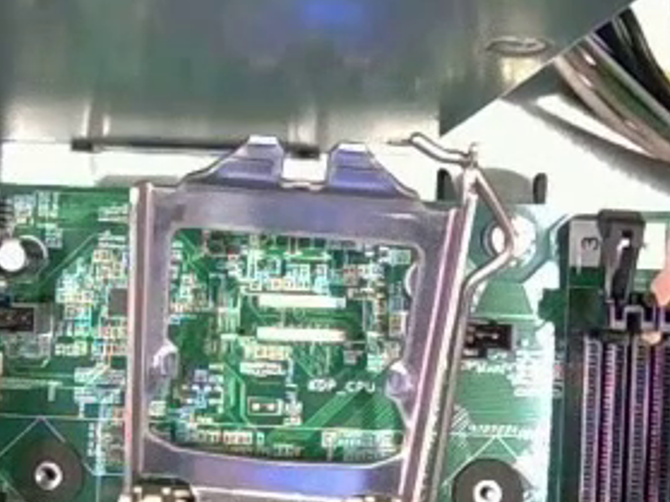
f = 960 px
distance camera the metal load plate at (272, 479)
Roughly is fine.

16 cm

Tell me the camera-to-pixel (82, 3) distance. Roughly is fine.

9 cm

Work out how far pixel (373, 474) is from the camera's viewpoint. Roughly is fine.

16 cm

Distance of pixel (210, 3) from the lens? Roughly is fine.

9 cm

